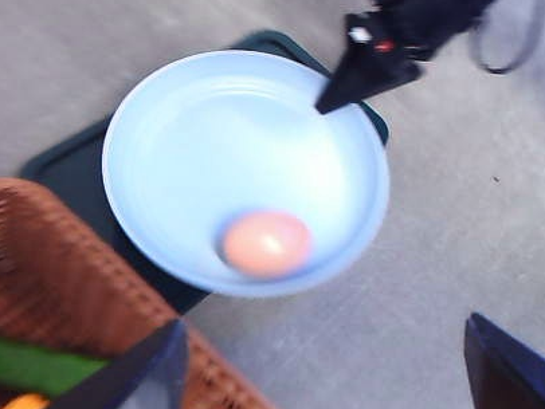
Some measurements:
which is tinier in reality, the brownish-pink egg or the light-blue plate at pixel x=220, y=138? The brownish-pink egg
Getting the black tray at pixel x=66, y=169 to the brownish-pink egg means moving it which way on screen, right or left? Right
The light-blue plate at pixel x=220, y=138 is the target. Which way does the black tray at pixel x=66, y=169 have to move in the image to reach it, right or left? Right
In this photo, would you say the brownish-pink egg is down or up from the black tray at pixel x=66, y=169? Down
